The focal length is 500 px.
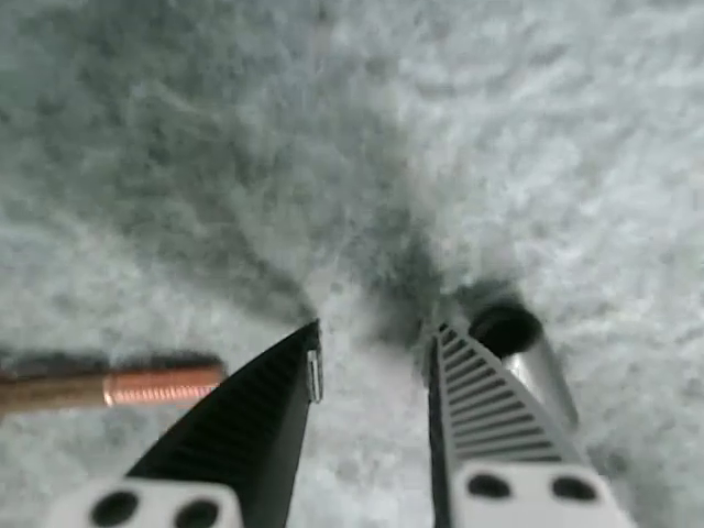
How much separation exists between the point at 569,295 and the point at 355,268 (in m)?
0.045

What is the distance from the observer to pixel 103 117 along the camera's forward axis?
94mm

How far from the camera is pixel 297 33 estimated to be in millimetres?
83

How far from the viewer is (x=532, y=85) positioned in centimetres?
8.3

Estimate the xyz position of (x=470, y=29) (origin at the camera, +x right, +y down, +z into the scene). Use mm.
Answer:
(19, -37, 80)

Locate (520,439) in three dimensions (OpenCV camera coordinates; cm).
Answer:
(2.8, 3.0, 8.3)

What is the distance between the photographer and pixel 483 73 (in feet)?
0.272

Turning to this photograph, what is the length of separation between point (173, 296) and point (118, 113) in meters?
0.042

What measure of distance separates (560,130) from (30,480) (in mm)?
191

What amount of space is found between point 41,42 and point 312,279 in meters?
0.066

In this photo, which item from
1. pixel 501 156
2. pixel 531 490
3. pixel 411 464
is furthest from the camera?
pixel 411 464

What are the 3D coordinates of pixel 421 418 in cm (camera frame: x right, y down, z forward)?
(1.9, 4.1, 13.1)

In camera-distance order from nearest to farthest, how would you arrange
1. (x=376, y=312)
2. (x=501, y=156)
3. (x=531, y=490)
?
(x=531, y=490) → (x=501, y=156) → (x=376, y=312)

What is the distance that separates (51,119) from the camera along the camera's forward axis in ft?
0.311

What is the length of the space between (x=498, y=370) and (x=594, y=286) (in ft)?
0.088

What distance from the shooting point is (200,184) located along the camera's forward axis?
3.90 inches

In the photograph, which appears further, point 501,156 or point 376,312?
point 376,312

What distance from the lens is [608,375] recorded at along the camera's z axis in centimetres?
11.6

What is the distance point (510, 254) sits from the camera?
0.330 feet

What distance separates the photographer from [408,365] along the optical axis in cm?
12.1

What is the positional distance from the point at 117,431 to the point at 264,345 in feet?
0.203
